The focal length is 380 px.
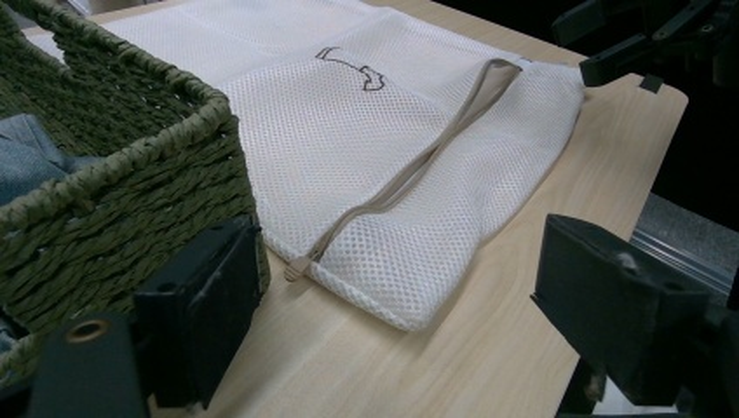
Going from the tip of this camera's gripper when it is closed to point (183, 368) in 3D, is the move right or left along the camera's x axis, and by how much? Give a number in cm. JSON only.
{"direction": "left", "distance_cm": 4.2}

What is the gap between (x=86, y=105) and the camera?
225 millimetres

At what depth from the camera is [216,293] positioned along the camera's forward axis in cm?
7.5

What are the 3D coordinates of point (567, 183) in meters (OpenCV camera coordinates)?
(0.163, -0.021, 0.311)

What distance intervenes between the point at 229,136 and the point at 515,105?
0.322 metres

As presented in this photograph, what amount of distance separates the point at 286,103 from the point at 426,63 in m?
0.187

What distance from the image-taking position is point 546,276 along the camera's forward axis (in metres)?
0.092

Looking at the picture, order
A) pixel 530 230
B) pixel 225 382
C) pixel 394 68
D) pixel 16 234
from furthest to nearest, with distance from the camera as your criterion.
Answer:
pixel 394 68
pixel 530 230
pixel 225 382
pixel 16 234

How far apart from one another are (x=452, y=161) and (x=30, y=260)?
0.264 metres

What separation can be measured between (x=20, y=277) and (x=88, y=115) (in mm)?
164

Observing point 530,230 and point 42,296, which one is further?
point 530,230

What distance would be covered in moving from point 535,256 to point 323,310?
0.478 ft

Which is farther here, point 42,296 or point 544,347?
point 544,347

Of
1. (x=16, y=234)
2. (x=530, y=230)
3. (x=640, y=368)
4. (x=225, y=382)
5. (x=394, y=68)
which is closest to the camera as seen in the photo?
(x=640, y=368)

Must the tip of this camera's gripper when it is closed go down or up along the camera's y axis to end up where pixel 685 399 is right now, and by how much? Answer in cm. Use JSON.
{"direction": "down", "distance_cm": 2.6}

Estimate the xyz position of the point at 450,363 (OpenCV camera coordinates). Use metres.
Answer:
(0.043, 0.081, 0.199)

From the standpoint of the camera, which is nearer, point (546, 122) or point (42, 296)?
point (42, 296)

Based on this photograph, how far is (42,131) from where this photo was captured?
0.222 meters

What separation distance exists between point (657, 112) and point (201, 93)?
470mm

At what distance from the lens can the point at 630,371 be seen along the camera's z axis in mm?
67

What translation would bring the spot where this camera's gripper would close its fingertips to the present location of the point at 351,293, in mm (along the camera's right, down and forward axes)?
(-20, 39, 97)

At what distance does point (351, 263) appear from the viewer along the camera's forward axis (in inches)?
8.51

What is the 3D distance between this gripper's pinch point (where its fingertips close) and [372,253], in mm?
108

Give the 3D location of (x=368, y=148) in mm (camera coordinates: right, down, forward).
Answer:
(-1, -49, 310)

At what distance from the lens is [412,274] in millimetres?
216

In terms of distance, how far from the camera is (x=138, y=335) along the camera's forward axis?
2.57 inches

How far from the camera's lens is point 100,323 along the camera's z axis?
63 millimetres
